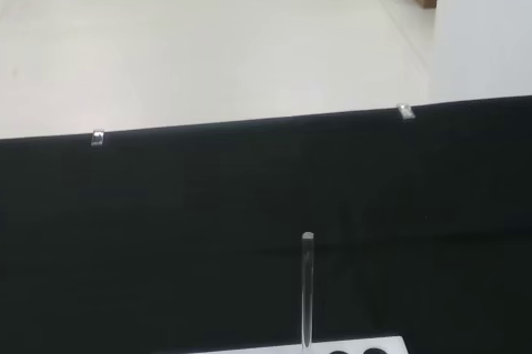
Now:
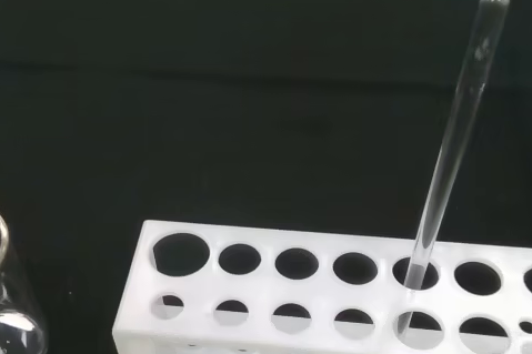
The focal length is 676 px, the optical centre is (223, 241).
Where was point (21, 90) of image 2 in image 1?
[27, 286]
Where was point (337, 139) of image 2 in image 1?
[249, 288]
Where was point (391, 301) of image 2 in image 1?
out of view
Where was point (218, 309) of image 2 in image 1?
out of view
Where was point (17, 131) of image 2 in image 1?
[31, 315]
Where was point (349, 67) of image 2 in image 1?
[248, 239]
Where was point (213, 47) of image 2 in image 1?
[155, 237]
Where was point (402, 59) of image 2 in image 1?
[281, 230]
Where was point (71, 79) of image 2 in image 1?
[61, 273]
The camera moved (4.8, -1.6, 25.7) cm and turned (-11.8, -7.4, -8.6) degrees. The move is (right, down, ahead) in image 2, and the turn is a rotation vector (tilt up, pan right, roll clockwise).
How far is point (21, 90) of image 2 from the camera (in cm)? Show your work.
Match in image 1: (27, 286)
Lens distortion: small
Without the rotation = (27, 286) rotated by (11.8, 7.4, 8.6) degrees = (123, 124)
Shift in x = 123 − 21 = 102 px
Pixels from centre = 123 − 223 = -100 px
Depth = (focal length × move right − pixels from centre × move ahead) / shift = (676 × 4.8 − (-100) × 25.7) / 102 = (3244.8 − (-2570)) / 102 = 5814.8 / 102 = 57.0 cm
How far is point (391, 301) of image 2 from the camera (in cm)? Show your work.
Match in image 1: out of view, so can't triangulate
Depth ≈ 31.6 cm
